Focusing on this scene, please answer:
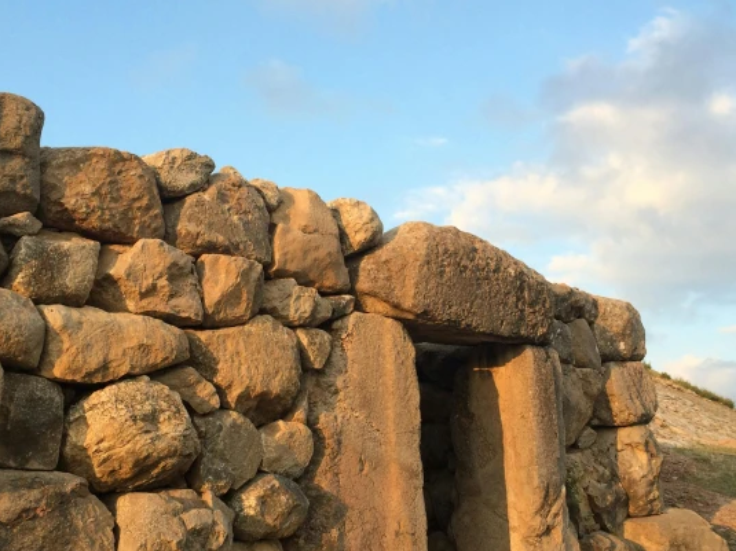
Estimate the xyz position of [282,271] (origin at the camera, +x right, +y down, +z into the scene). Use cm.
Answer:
(-52, -2, 527)

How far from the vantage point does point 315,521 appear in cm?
497

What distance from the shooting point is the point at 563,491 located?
21.7ft

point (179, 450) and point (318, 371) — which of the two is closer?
point (179, 450)

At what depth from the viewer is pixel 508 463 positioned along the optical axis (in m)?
6.53

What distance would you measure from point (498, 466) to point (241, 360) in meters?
2.74

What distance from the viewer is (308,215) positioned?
5.50 meters

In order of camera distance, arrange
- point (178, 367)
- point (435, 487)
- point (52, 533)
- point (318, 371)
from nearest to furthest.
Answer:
point (52, 533) → point (178, 367) → point (318, 371) → point (435, 487)

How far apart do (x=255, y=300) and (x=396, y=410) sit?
1.26 m

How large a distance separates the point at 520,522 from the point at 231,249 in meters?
3.11

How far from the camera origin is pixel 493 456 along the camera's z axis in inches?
263

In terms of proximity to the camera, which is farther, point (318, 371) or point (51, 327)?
point (318, 371)

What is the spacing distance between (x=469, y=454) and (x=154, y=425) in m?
3.33

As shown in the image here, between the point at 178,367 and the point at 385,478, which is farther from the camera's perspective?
the point at 385,478

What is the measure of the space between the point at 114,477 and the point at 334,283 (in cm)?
199

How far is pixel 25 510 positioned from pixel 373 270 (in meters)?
2.75

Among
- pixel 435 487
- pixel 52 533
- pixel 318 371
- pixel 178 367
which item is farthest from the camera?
pixel 435 487

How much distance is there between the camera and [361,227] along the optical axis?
5.72 metres

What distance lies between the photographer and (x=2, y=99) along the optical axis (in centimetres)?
426

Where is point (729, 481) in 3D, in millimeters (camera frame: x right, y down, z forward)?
(4372, 2503, 10617)

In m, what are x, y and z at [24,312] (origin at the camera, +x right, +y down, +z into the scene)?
(-1.57, 0.17, 3.86)

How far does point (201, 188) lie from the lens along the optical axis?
197 inches

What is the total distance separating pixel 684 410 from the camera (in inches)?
619
